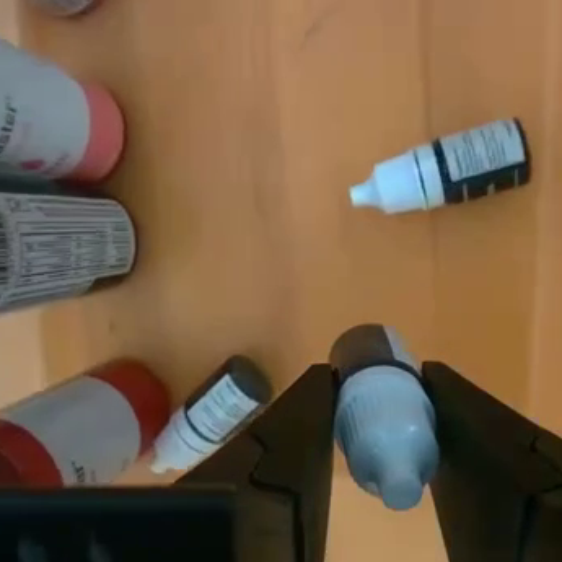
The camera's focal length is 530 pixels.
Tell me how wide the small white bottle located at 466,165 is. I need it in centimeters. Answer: 1.7
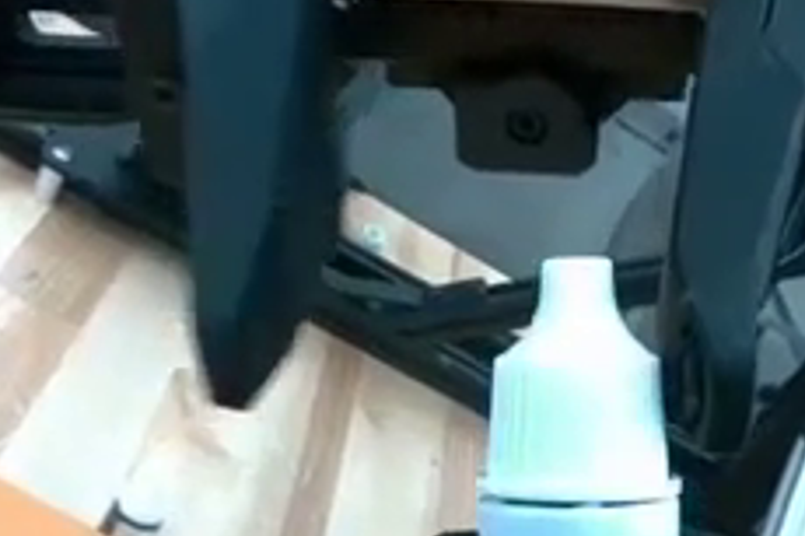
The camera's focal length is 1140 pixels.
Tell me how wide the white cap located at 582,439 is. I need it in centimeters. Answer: 1.4
